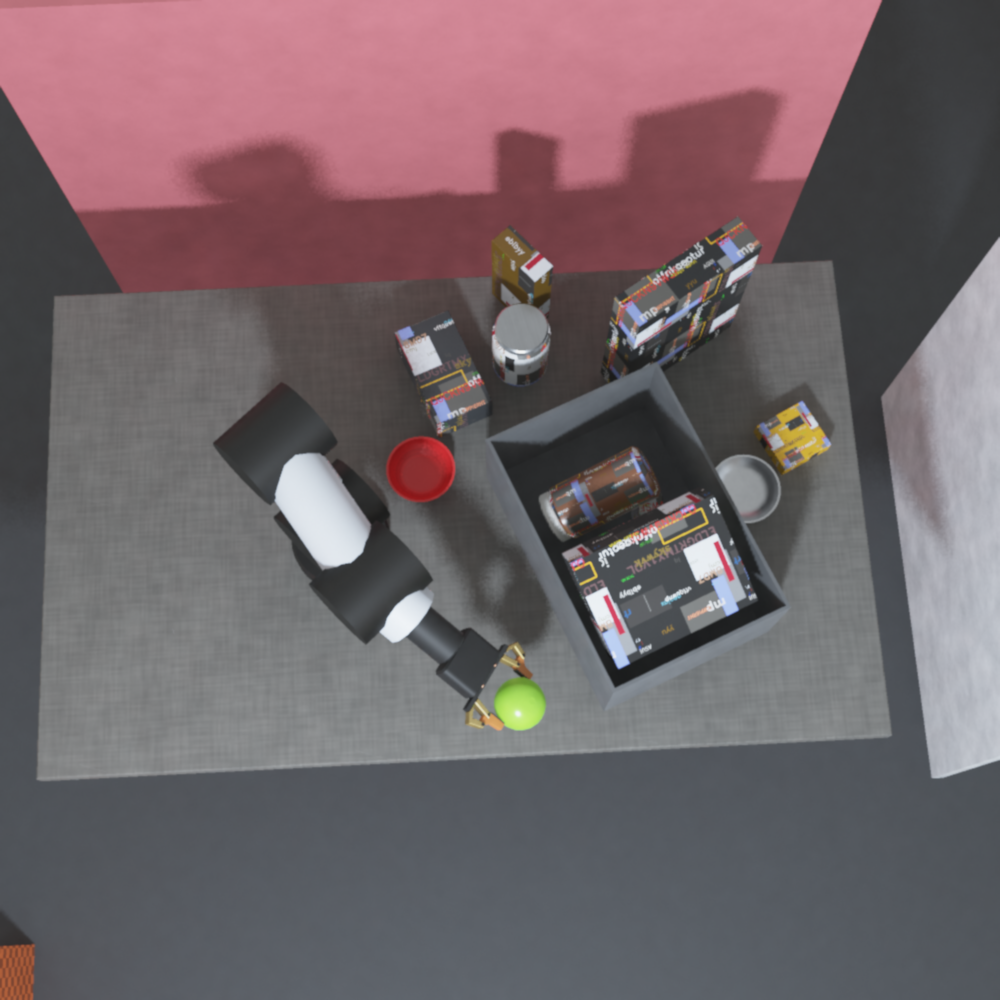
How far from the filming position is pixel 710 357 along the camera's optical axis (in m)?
2.166

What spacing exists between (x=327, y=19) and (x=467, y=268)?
0.796 meters

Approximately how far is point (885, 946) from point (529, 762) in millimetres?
708

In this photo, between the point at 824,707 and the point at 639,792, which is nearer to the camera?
the point at 824,707

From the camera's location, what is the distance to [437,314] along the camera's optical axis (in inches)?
83.35

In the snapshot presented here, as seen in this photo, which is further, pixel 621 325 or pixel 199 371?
pixel 199 371

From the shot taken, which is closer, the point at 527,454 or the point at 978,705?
the point at 527,454

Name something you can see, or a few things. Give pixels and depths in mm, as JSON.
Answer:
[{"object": "bowl", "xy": [420, 469], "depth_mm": 2112}]

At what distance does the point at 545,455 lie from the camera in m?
2.119

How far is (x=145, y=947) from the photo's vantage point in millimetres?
2565

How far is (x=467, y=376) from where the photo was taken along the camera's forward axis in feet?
6.856

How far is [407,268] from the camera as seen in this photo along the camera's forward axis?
2.643 metres

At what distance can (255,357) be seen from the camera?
2.164 metres

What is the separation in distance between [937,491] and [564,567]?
2.720 ft

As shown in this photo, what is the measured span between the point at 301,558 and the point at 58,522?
0.365 m

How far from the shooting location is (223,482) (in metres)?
2.109

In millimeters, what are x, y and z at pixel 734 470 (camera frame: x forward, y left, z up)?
(2111, -342, 43)

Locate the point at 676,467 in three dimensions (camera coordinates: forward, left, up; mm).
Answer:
(2112, -257, 47)
